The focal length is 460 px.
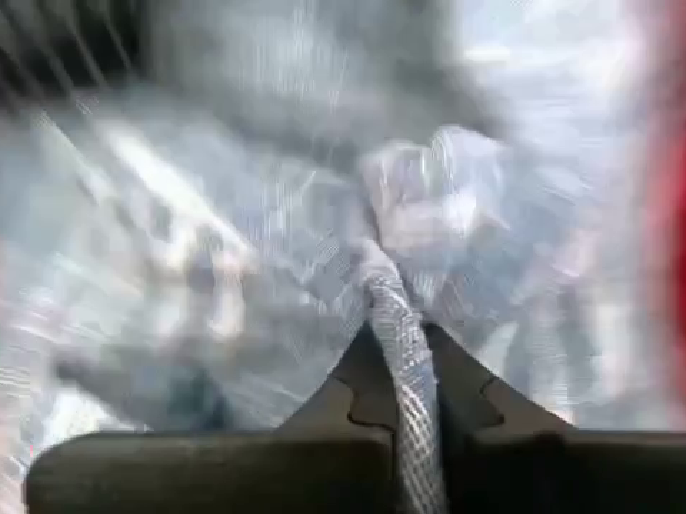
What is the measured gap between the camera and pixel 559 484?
38mm

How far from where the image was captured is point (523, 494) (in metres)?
0.045

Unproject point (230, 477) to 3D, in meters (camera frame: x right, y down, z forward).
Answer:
(-0.008, 0.016, 0.034)

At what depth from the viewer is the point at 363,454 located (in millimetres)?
34

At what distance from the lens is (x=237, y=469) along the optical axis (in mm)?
34

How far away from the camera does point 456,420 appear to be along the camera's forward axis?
0.063 m

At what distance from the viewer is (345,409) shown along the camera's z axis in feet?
0.206

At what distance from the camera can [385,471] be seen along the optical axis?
0.112 ft

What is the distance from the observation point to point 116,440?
0.035 metres

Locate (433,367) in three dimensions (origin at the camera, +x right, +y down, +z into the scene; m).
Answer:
(0.015, 0.019, 0.077)

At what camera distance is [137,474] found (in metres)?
0.035

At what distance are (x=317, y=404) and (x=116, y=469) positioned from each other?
33mm

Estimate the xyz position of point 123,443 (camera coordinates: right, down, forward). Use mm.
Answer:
(-17, 14, 35)
